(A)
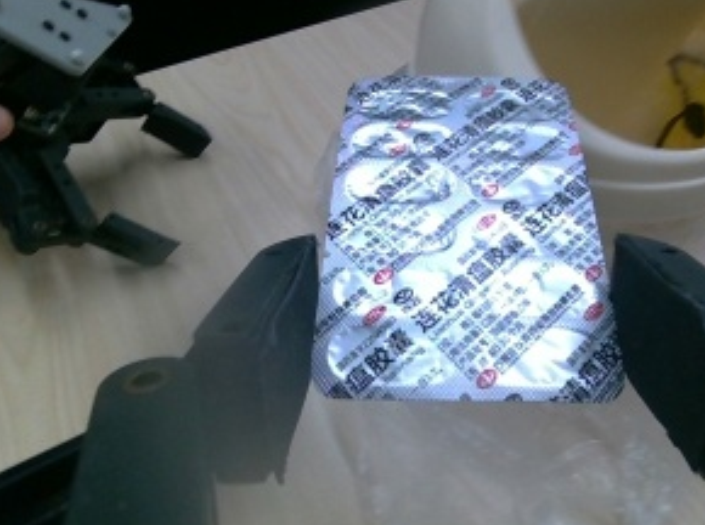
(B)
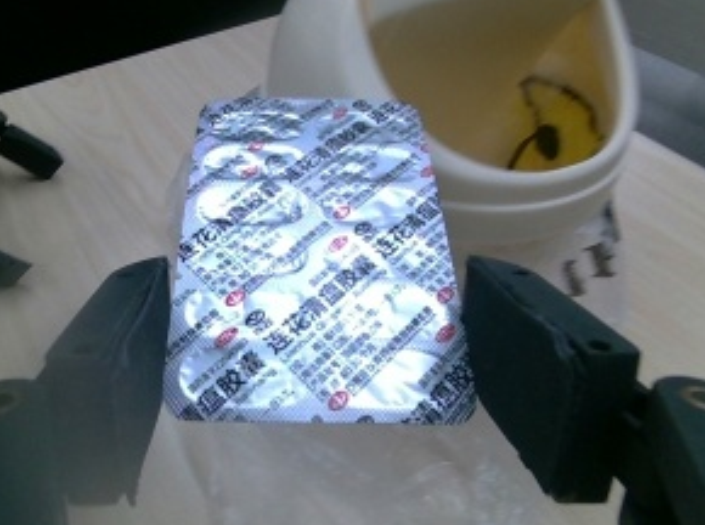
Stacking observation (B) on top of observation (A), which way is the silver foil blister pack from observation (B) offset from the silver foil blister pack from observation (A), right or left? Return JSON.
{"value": "left"}
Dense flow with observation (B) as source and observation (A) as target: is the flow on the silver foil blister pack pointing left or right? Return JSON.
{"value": "right"}
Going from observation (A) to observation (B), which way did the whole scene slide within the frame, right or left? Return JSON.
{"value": "left"}
